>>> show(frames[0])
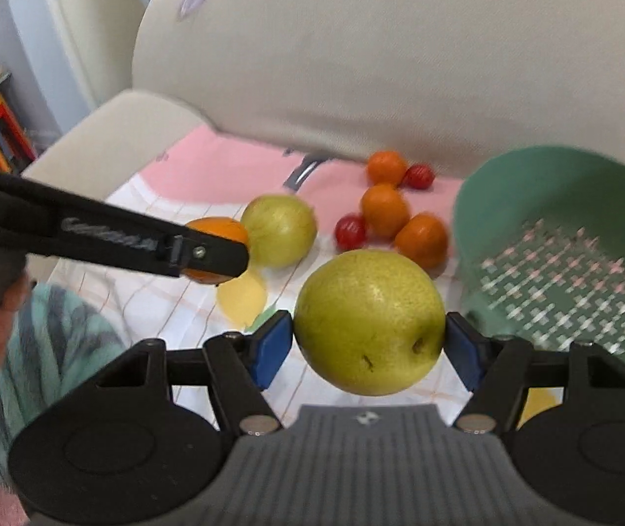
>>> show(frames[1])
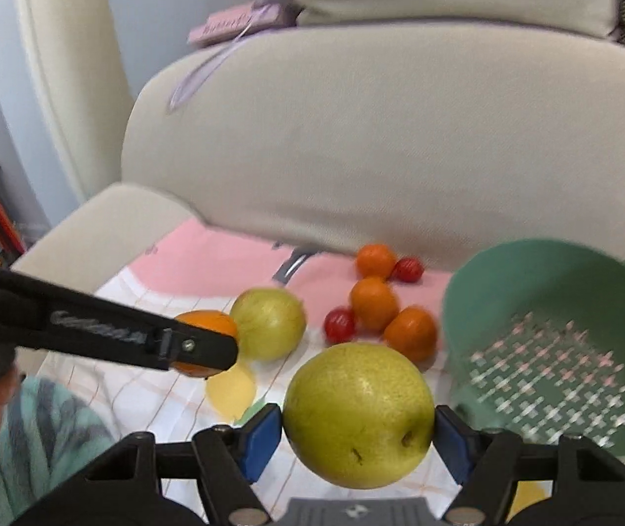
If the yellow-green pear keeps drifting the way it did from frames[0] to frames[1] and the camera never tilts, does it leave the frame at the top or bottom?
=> Bottom.
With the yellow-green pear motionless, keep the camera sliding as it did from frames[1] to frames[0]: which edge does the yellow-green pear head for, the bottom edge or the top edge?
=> The top edge.
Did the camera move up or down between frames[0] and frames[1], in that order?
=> Up.
